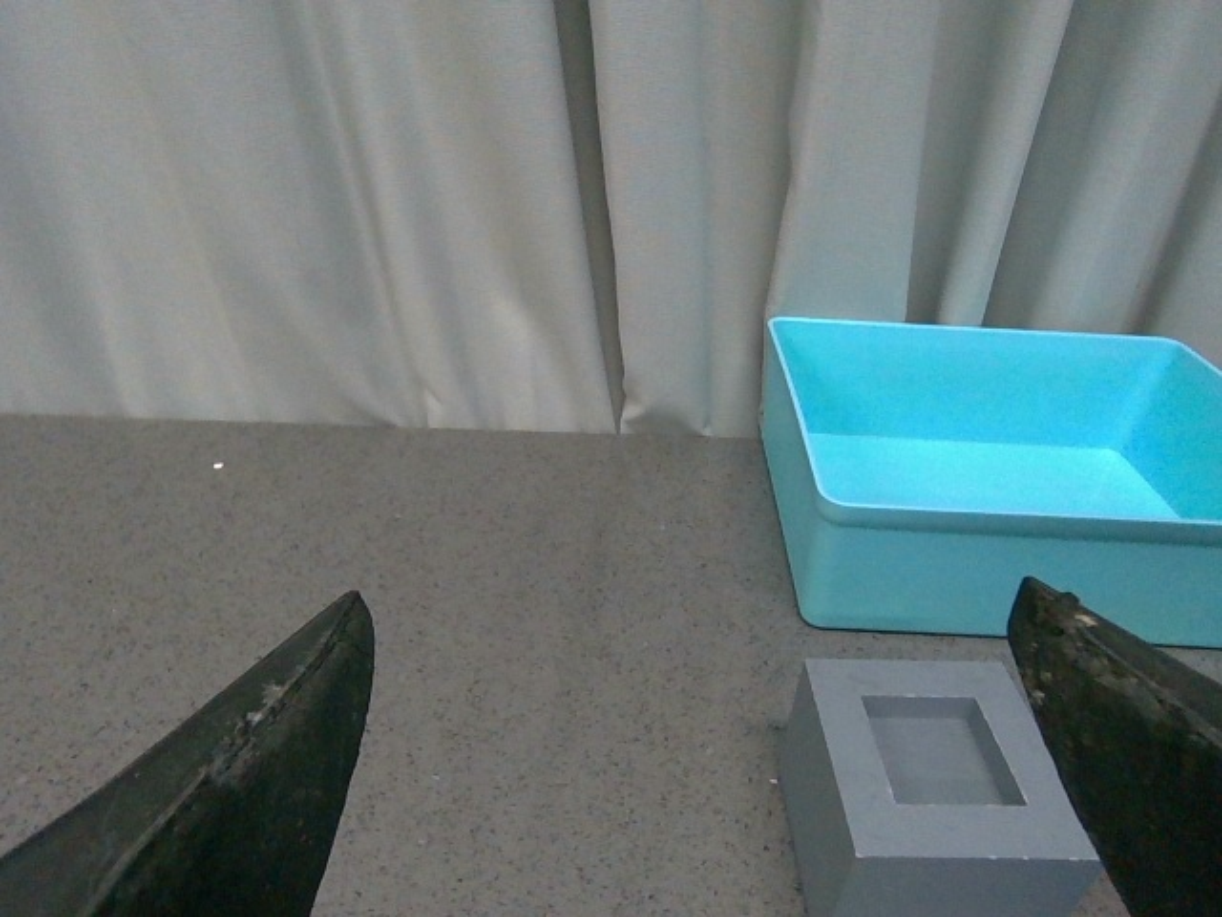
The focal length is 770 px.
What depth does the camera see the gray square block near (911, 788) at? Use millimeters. 305
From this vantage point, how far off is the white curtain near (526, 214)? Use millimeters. 545
